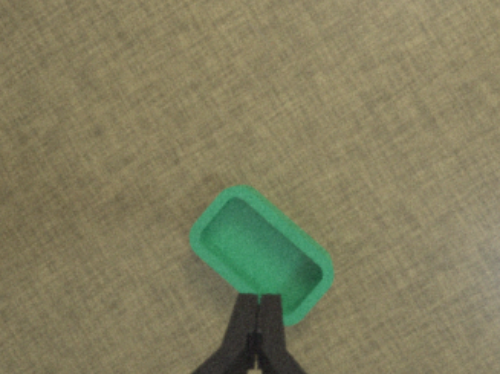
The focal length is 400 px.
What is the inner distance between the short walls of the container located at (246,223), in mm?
64 millimeters
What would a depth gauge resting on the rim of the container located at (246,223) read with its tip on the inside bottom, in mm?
15 millimeters
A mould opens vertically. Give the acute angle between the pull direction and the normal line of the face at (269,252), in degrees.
0 deg
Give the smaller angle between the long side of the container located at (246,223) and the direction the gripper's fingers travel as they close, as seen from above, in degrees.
40 deg
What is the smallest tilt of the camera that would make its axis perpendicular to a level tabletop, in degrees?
10 deg
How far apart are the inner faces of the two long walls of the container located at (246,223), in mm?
33 millimeters
